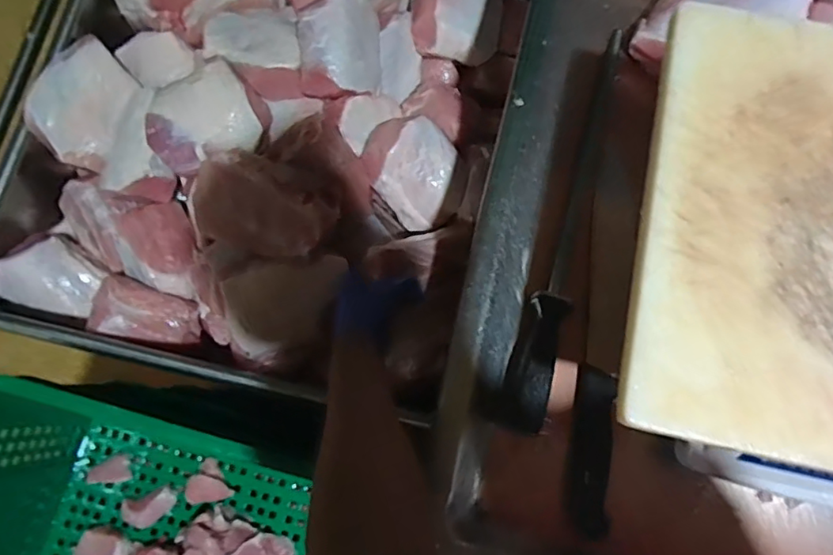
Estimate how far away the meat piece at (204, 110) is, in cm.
68.1
